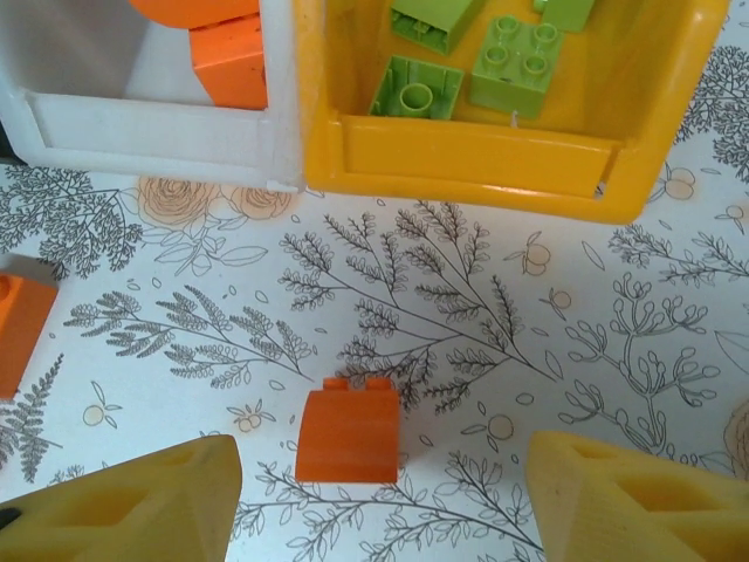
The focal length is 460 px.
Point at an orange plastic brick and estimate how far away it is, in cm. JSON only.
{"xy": [349, 426], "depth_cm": 14.5}
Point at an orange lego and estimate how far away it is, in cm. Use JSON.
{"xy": [227, 49], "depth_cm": 18.5}
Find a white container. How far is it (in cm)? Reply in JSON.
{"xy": [144, 117], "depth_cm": 16.8}
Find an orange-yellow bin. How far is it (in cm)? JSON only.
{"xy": [627, 73], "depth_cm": 15.7}
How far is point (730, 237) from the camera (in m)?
0.181
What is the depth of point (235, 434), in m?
0.175
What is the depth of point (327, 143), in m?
0.157
